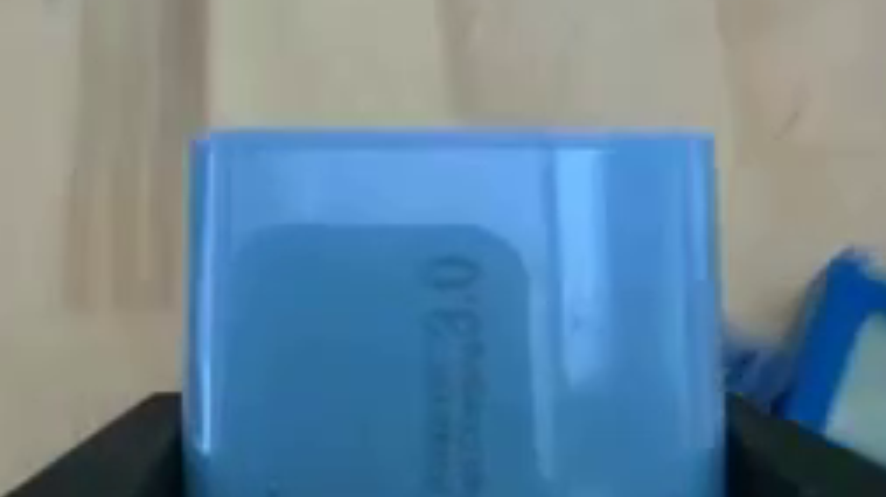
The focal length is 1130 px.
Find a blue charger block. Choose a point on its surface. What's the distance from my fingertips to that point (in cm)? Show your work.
Where the fingertips would meet: at (437, 433), depth ~ 10.9 cm
Blue charger block: at (457, 407), depth ~ 8.8 cm
Forward = object depth - fingertip depth = 8.8 - 10.9 = -2.1 cm
Right of the fingertips ~ -0.1 cm
Down from the fingertips ~ -0.6 cm
Total distance = sqrt(forward**2 + right**2 + down**2) = sqrt((-2.1)**2 + (-0.1)**2 + (-0.6)**2) = 2.2 cm
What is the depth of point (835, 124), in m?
0.196
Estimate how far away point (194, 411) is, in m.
0.090
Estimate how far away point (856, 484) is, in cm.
8.1
